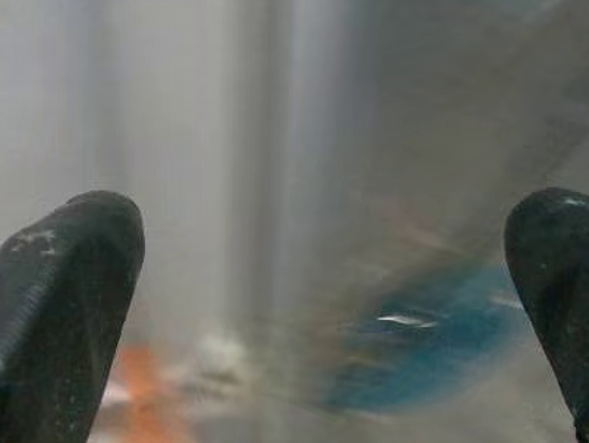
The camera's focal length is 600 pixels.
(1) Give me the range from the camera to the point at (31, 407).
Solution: About 63 millimeters
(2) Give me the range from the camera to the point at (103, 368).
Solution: About 84 millimeters
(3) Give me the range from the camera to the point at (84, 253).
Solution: About 74 millimeters
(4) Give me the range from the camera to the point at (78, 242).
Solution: About 74 millimeters
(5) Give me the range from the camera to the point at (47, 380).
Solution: About 65 millimeters
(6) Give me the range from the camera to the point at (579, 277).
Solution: About 81 millimeters
